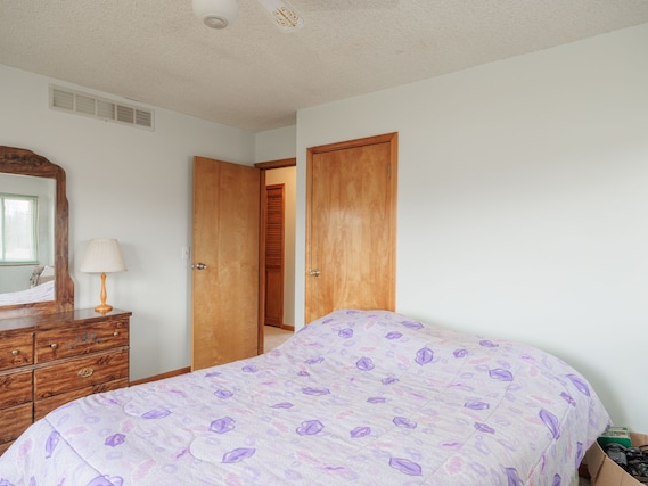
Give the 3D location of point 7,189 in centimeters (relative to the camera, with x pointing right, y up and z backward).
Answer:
(-214, 36, -281)

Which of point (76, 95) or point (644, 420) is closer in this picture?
point (644, 420)

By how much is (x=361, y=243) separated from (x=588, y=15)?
1.95 m

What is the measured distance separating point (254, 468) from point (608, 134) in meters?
2.44

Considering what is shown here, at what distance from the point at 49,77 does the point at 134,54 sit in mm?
916

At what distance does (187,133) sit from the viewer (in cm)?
393

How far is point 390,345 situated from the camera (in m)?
2.34

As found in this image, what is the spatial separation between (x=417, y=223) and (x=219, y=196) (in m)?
2.01

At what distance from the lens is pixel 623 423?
2273mm

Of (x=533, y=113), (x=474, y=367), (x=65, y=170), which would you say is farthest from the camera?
(x=65, y=170)

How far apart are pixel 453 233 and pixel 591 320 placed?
933 millimetres

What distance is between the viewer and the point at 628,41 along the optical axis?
89.3 inches

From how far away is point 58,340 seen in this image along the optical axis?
104 inches

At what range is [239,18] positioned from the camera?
7.12ft

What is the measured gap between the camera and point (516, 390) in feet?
6.11

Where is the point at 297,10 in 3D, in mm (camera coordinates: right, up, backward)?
(-131, 1157, -2081)

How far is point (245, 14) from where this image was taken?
2.12 meters

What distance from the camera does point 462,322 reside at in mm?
2797

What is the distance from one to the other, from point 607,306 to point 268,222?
460cm

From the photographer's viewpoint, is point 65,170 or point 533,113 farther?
point 65,170

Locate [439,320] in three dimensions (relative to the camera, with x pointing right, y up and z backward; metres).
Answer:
(0.80, -0.54, -2.90)

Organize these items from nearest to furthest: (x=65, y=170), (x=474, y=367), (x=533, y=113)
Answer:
1. (x=474, y=367)
2. (x=533, y=113)
3. (x=65, y=170)
